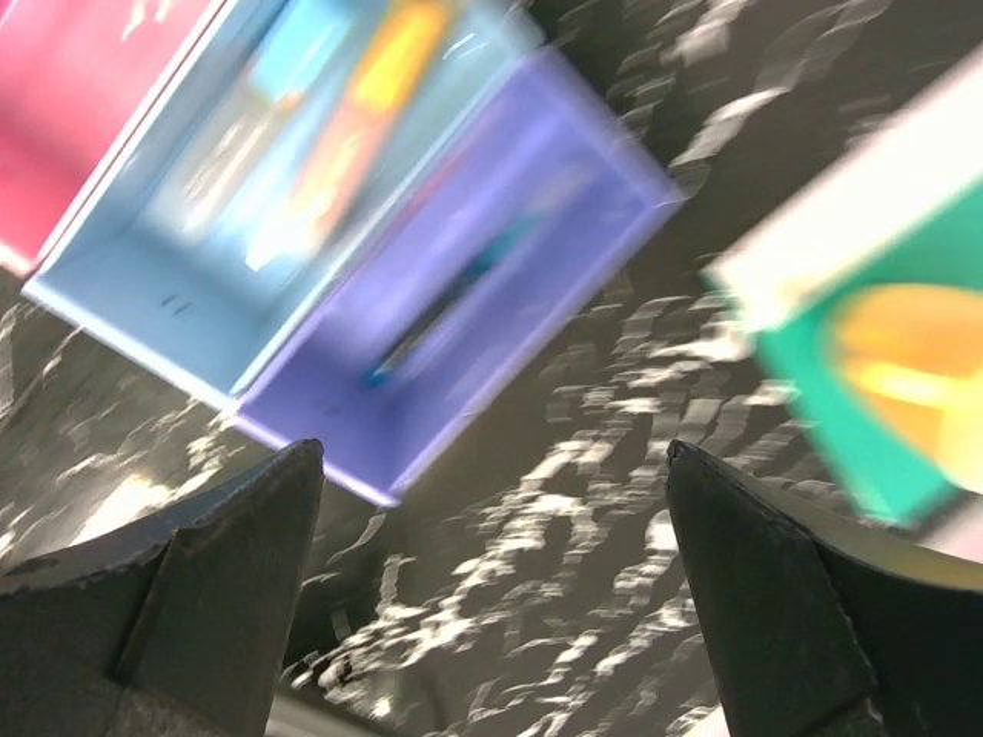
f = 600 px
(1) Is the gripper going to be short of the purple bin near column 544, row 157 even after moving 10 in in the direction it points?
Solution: No.
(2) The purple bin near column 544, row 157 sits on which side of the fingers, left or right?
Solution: Right.
